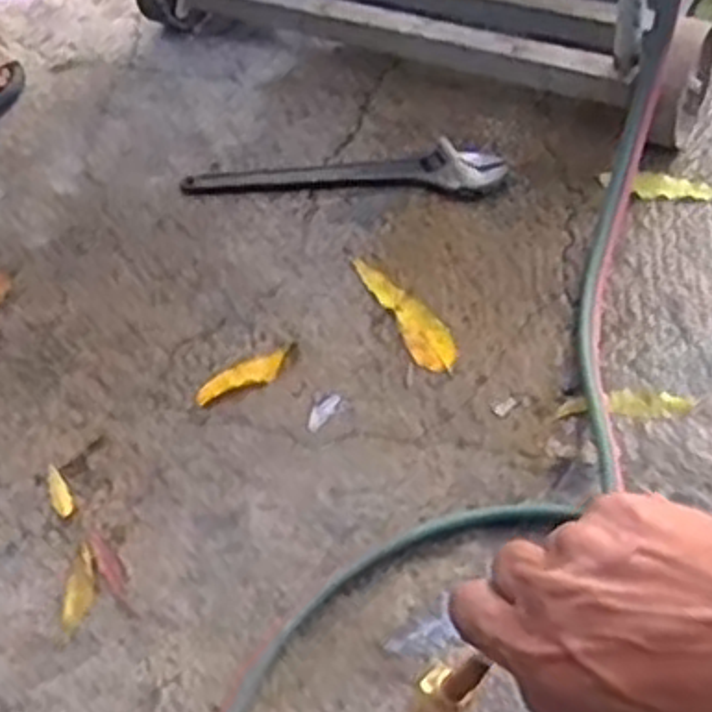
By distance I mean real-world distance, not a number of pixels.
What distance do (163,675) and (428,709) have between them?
438 millimetres

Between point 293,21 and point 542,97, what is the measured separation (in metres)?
0.347

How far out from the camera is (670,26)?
1120 mm

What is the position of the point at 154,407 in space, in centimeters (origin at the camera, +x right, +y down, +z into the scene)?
(-20.0, 5.1, 107.5)

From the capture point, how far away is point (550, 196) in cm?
120.8

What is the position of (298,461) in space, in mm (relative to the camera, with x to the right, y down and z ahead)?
(-54, 99, 1024)

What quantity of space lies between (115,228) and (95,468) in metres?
0.326

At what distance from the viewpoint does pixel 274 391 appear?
1.077m

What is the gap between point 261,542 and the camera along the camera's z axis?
0.973 m

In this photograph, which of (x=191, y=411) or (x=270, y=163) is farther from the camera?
(x=270, y=163)

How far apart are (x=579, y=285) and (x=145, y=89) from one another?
24.70 inches

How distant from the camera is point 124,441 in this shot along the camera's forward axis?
105.0 centimetres

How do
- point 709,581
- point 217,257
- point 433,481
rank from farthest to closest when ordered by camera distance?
point 217,257 > point 433,481 > point 709,581

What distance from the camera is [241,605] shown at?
934 mm

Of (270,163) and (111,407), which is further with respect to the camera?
(270,163)

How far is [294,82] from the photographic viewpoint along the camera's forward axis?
135.3cm

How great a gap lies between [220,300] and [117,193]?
0.225m

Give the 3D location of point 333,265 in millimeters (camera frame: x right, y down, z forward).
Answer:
(-24, -97, 1162)

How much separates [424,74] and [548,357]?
1.449 ft

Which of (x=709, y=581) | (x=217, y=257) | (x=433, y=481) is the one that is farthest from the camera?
(x=217, y=257)

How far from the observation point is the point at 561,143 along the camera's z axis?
1.238 metres

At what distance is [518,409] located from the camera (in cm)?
103.2
